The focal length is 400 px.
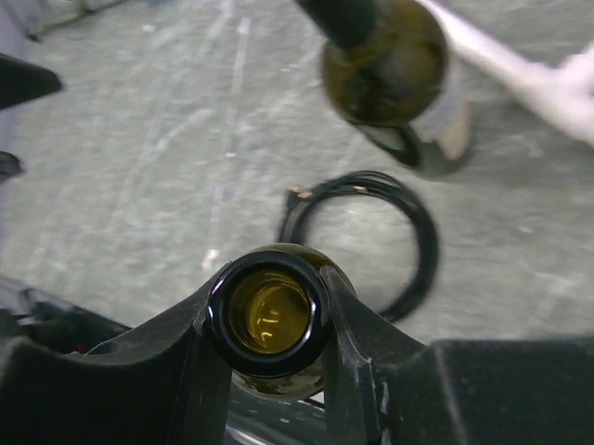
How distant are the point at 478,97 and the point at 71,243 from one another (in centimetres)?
61.2

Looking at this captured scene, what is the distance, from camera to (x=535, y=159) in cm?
34.8

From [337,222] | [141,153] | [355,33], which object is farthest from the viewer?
[141,153]

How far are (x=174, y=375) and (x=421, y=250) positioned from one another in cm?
36.8

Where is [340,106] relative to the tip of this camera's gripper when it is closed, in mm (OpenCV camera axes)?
(31, -85, 81)

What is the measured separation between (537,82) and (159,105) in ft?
1.520

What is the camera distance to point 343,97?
22.3 cm

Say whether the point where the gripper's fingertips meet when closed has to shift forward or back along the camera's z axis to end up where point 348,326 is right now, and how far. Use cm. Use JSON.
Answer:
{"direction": "back", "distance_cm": 6.1}

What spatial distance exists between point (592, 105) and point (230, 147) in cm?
36.7

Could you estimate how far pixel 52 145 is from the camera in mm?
682

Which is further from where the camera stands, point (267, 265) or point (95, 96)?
point (95, 96)

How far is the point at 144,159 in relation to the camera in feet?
1.882

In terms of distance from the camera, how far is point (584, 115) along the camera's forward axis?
0.308 metres

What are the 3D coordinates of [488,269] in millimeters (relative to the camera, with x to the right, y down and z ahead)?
(172, 42, 360)

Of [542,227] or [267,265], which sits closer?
[267,265]

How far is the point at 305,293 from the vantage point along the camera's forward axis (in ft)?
0.346

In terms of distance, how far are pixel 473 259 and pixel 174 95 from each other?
0.433m

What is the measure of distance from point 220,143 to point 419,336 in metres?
0.325

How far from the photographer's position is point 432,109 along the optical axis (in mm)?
227

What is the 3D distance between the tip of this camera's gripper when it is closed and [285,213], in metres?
0.308

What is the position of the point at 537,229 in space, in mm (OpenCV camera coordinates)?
(207, 6, 344)

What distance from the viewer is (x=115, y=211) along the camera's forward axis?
23.44 inches

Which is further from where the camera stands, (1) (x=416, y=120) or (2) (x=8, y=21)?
(2) (x=8, y=21)

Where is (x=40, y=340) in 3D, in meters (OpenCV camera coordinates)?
(-0.355, 0.164, 0.551)

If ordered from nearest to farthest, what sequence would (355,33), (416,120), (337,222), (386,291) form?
1. (355,33)
2. (416,120)
3. (386,291)
4. (337,222)

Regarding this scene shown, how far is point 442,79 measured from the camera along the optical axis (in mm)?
214

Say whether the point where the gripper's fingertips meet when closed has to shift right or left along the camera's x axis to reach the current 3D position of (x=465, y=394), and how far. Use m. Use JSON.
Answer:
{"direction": "right", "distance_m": 0.019}
